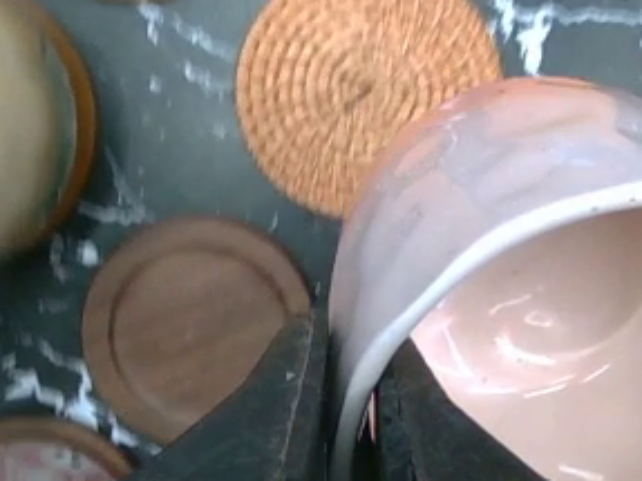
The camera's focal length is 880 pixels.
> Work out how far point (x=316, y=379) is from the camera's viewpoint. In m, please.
0.112 metres
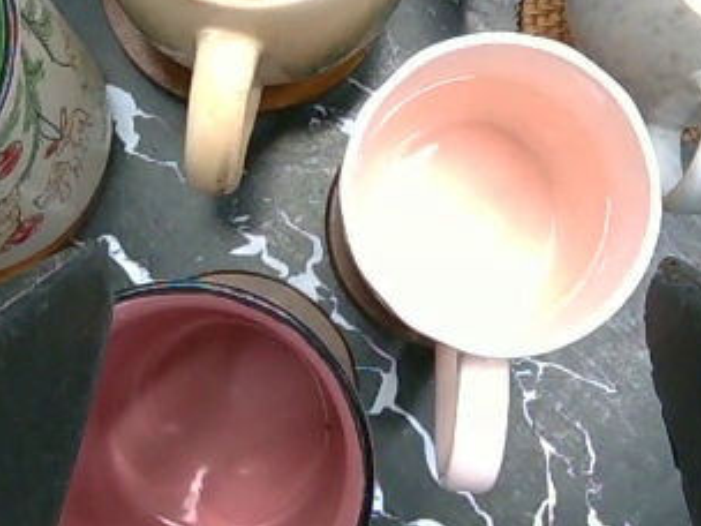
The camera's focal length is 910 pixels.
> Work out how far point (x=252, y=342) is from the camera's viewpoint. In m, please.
0.322 metres
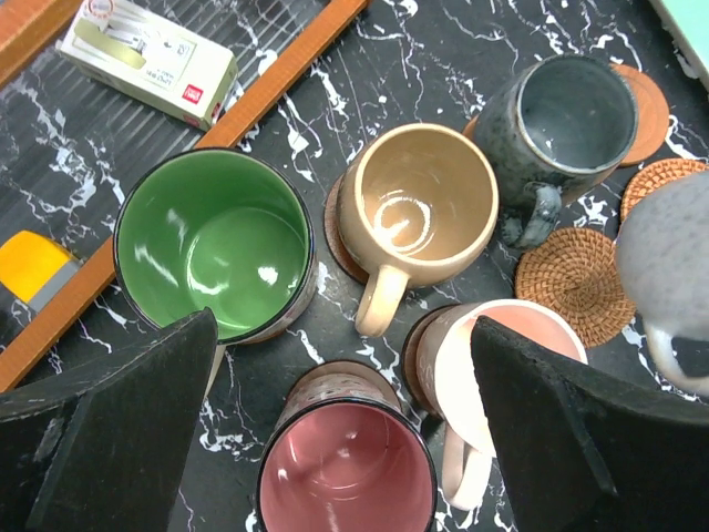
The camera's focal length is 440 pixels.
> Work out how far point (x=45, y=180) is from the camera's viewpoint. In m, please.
0.340 metres
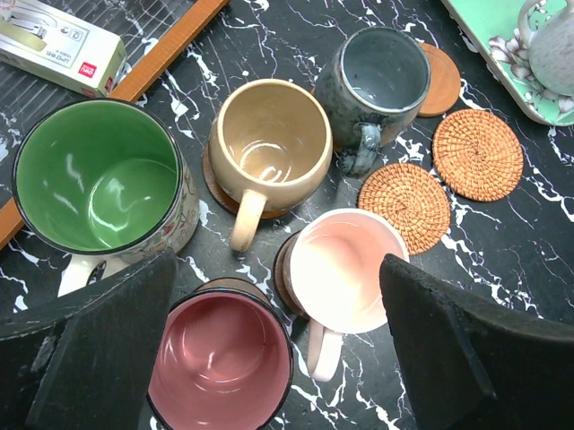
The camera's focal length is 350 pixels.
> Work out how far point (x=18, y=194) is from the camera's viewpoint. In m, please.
0.206 metres
